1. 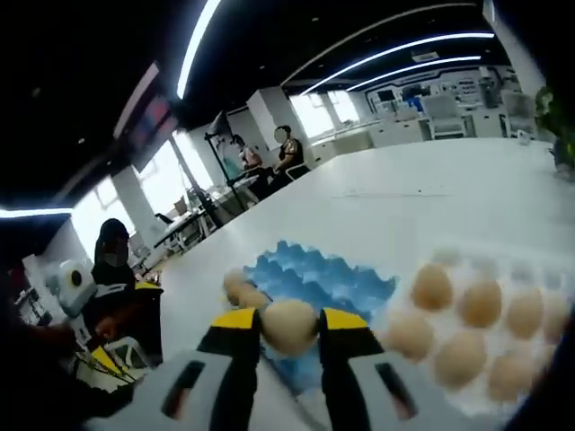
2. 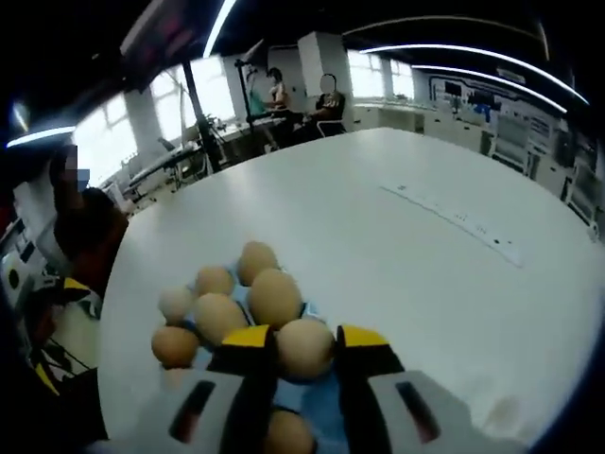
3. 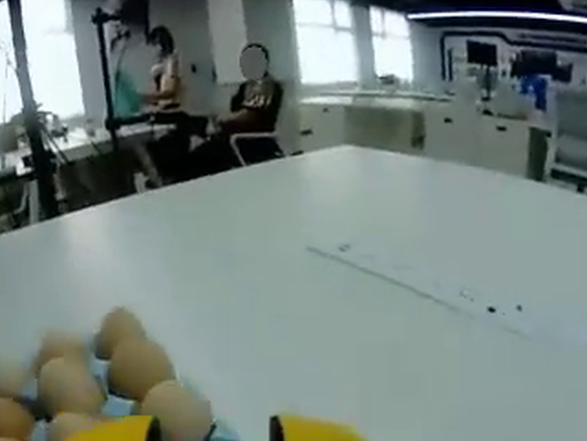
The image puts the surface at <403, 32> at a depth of six hundred forty-eight centimetres.
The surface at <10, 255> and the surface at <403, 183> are seventy-four centimetres apart.
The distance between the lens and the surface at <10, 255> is forty-nine centimetres.
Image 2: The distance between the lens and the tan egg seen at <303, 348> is nine centimetres.
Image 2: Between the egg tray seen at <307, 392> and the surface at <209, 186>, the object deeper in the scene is the surface at <209, 186>.
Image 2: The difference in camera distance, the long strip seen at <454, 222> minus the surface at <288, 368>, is sixteen centimetres.
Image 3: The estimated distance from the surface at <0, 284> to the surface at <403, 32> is seven hundred fifty-four centimetres.
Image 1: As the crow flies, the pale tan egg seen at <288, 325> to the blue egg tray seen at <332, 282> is thirteen centimetres.
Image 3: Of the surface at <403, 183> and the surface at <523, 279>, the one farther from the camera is the surface at <403, 183>.
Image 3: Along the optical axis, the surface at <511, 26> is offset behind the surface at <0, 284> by four hundred ninety-two centimetres.
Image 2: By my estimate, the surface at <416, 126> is two hundred fifty-nine centimetres from the camera.
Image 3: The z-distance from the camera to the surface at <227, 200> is seventy centimetres.
